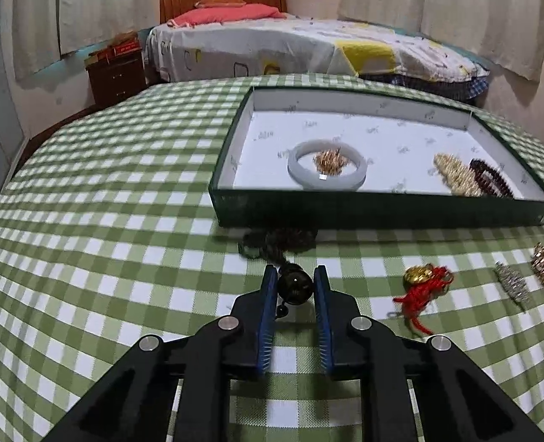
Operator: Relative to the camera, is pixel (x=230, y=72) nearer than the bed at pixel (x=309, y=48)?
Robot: No
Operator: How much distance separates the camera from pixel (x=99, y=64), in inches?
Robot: 52.7 in
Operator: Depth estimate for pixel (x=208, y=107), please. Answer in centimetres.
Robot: 33.6 cm
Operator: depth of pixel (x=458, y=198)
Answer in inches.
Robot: 5.7 in
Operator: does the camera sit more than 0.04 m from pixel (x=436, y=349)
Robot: Yes
